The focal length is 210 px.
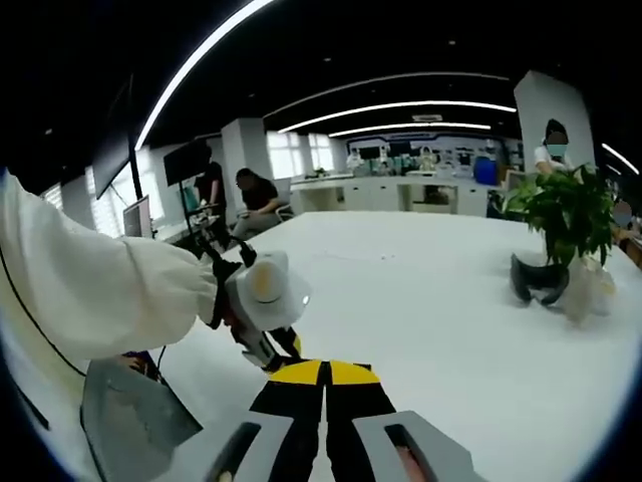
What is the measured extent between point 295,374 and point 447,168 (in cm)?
333.3

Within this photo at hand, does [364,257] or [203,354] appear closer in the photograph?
[203,354]

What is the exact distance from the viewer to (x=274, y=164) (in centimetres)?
417.7

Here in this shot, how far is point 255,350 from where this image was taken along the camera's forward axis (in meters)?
0.227

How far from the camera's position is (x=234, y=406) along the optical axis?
24.0 cm

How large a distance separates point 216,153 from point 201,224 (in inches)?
99.08

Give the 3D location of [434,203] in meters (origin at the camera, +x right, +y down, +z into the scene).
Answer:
(1.792, -0.875, 2.971)

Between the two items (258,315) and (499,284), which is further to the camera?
(499,284)

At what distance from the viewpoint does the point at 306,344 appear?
1.158 ft

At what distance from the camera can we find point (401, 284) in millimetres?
475

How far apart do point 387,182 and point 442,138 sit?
312.2 cm

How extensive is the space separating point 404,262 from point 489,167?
2.581 m

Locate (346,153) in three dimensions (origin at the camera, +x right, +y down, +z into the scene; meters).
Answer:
(0.617, -2.711, 4.979)

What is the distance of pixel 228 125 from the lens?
3.104m

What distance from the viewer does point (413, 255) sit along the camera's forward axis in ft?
1.962

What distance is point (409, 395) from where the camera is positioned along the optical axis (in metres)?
0.227

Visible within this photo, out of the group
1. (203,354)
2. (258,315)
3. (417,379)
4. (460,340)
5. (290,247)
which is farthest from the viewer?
(290,247)

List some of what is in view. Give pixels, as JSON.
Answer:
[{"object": "white sleeve", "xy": [101, 292]}, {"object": "potted green plant", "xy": [567, 212]}]
